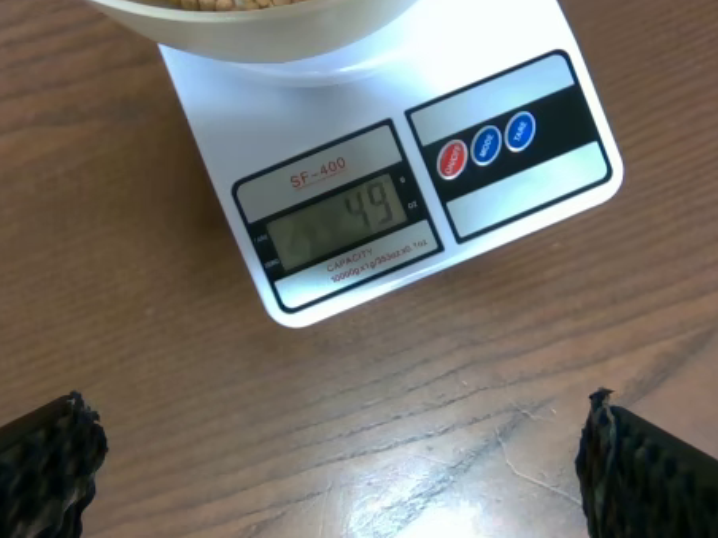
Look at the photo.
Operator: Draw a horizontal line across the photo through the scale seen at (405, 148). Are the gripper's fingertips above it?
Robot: No.
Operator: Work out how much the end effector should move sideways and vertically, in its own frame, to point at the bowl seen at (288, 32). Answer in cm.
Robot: To line the gripper up with the bowl seen at (288, 32) in its own frame, it should move 1.3 centimeters to the left and 6.5 centimeters up.
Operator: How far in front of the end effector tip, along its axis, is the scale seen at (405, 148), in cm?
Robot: Looking down the gripper's axis, the fingertips are behind the scale seen at (405, 148) by 12.5 centimeters.
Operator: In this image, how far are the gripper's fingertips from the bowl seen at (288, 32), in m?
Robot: Measured at the fingertips, my distance to the bowl seen at (288, 32) is 0.096 meters.
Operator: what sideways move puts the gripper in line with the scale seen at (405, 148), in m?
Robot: With respect to the gripper tips, the lateral displacement of the scale seen at (405, 148) is 0.024 meters to the right.
